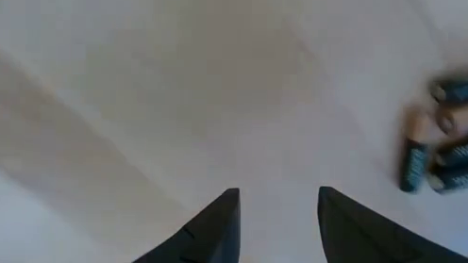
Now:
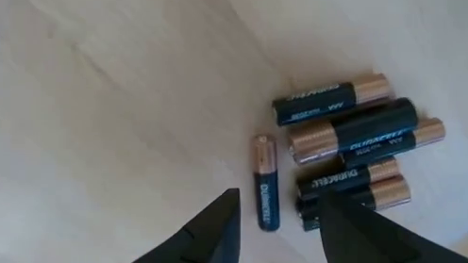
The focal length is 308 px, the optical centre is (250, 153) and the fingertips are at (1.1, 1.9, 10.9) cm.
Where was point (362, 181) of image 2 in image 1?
out of view
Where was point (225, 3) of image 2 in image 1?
out of view
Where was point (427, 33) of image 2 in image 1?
out of view
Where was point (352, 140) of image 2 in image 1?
out of view
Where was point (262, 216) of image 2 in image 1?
[407, 179]
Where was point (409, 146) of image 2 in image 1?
out of view
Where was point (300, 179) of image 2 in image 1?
[442, 147]
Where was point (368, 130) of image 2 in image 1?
out of view
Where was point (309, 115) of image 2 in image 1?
out of view
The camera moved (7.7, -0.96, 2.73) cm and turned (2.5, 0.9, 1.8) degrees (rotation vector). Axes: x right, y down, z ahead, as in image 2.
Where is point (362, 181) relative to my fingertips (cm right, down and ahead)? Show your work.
In image 1: out of view, so can't triangulate
Depth ≈ 13.2 cm
Right of the camera = (x − centre x) × depth / focal length = (362 − 250) × 13.2 / 308 = 4.8 cm
Down from the camera = (y − centre y) × depth / focal length = (181 − 153) × 13.2 / 308 = 1.2 cm
From the fingertips = (right, down, depth) − fingertips = (4.8, 1.2, 13.2) − (1.1, 1.9, 10.9) = (3.7, -0.7, 2.3) cm
Between the fingers? no
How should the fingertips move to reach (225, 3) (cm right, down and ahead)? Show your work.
In image 1: out of view, so can't triangulate
Depth ≈ 10.4 cm
Right of the camera = (x − centre x) × depth / focal length = (225 − 250) × 10.4 / 308 = -0.8 cm
Down from the camera = (y − centre y) × depth / focal length = (3 − 153) × 10.4 / 308 = -5.1 cm
From the fingertips = (right, down, depth) − fingertips = (-0.8, -5.1, 10.4) − (1.1, 1.9, 10.9) = (-1.9, -7.0, -0.5) cm
Between the fingers? no
